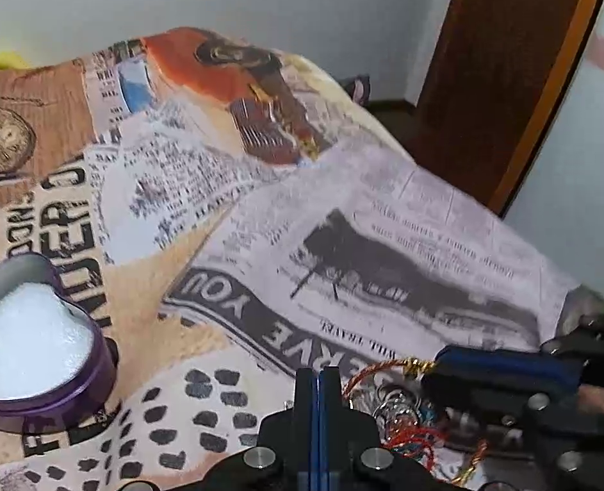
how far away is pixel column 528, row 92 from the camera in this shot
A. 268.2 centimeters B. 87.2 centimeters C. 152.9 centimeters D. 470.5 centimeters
C. 152.9 centimeters
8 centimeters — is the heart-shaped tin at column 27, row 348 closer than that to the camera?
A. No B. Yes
A. No
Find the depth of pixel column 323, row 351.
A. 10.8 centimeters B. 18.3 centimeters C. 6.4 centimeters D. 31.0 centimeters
B. 18.3 centimeters
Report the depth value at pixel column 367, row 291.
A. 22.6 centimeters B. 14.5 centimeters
A. 22.6 centimeters
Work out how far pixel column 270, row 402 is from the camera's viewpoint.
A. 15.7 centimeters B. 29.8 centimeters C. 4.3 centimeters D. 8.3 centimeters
A. 15.7 centimeters
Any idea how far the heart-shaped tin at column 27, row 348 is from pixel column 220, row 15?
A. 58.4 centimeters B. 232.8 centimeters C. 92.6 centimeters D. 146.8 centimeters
D. 146.8 centimeters
